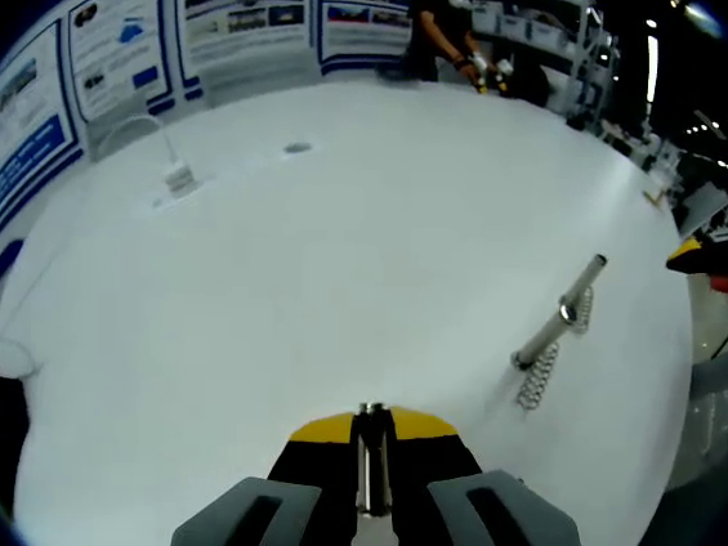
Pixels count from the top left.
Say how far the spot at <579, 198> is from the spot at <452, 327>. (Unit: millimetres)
approximately 368 millimetres
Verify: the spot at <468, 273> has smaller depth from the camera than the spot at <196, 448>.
nope
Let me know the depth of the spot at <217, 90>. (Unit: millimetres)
approximately 643 millimetres
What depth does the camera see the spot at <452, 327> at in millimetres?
approximately 174 millimetres
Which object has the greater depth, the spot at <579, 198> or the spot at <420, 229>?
the spot at <579, 198>
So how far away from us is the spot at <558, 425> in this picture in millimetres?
approximately 123 millimetres
